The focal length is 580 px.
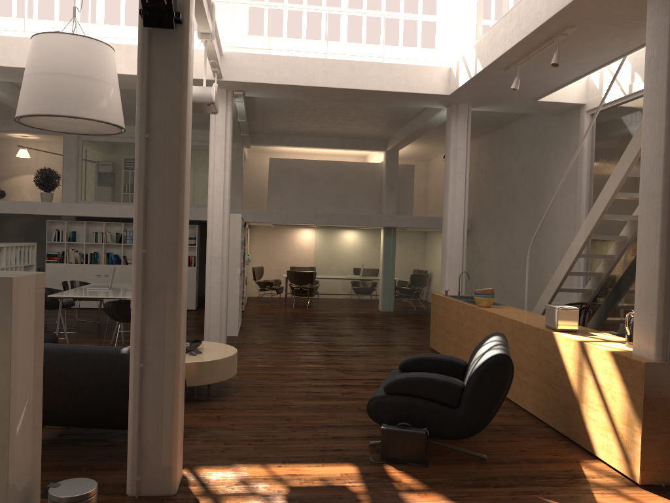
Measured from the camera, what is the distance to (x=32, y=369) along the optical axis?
12.9 ft

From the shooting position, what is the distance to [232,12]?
11421 millimetres

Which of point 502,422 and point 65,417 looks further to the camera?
point 502,422

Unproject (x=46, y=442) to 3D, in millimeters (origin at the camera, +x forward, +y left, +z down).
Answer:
(6051, 3006, 1989)

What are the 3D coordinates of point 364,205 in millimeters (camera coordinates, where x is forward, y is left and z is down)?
(18481, -948, -1448)

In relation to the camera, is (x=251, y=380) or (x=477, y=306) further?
(x=477, y=306)

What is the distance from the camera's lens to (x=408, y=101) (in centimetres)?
1152

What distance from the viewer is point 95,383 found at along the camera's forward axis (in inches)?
213

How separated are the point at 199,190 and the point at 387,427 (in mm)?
12984

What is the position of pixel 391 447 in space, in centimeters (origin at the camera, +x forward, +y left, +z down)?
(584, -57, 197)

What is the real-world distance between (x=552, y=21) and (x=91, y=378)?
21.8 ft

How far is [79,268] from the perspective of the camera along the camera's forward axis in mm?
16482

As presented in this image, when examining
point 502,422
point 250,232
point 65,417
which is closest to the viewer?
point 65,417

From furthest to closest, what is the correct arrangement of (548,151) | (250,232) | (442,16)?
(250,232), (548,151), (442,16)

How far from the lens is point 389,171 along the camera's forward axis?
708 inches

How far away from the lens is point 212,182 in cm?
1111

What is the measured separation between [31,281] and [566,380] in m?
5.64

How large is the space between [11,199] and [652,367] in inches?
824

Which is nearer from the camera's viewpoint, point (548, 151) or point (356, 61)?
point (356, 61)

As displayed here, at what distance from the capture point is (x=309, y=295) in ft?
60.8

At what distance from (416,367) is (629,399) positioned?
2418 mm

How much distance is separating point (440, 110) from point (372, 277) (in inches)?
253

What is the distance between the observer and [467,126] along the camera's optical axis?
11674mm
